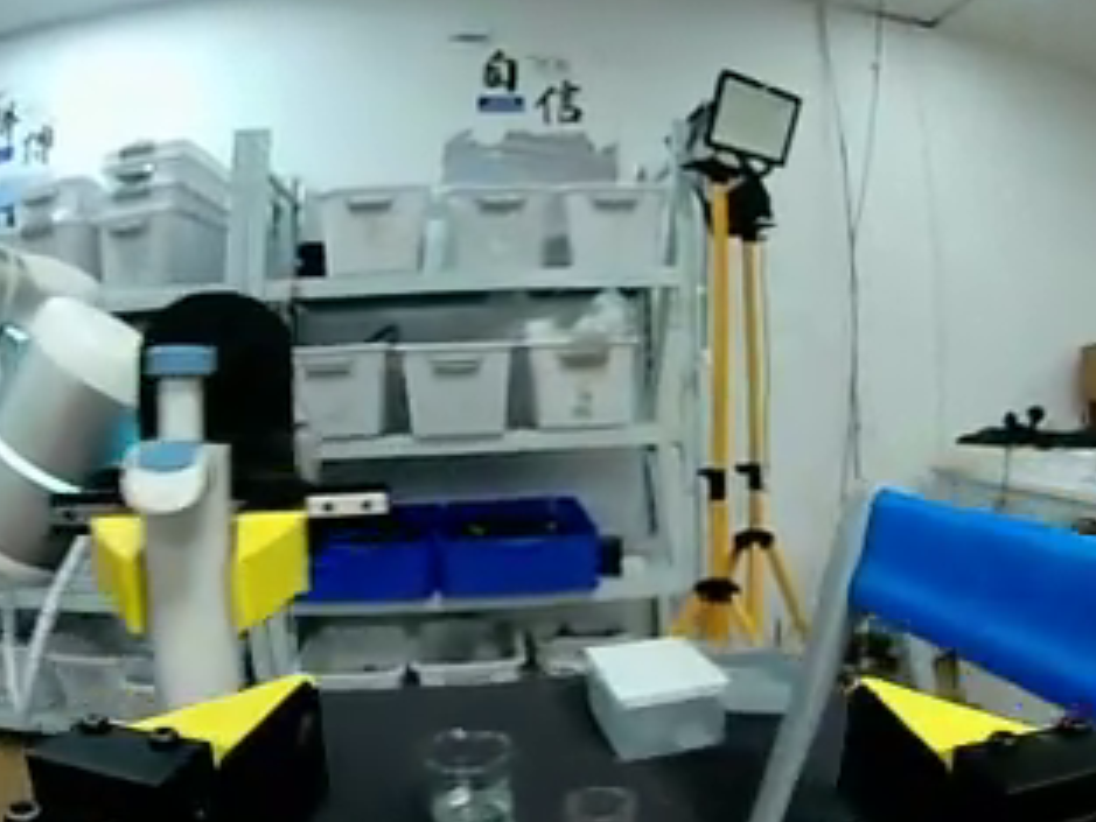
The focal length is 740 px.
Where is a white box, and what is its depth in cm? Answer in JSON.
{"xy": [453, 379], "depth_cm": 178.4}
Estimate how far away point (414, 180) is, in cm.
232.7
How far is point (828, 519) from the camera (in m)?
2.65
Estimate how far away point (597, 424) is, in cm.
191.2
